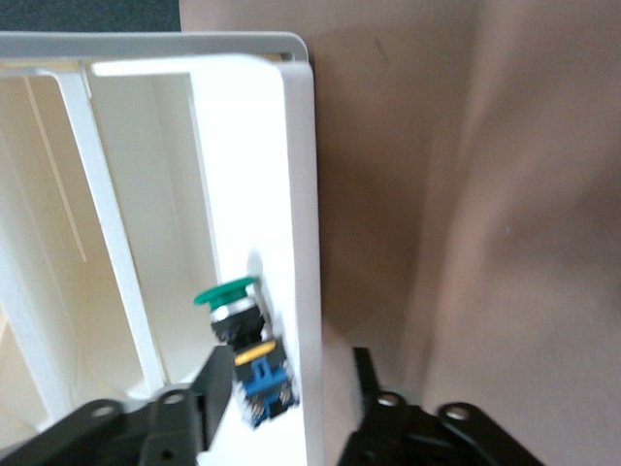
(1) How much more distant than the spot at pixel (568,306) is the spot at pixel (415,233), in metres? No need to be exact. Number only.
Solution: 0.07
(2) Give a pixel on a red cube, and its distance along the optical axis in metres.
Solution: Red cube not visible.
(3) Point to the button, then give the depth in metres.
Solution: (238,320), 0.20 m
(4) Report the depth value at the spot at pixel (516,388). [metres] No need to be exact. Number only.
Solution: 0.18
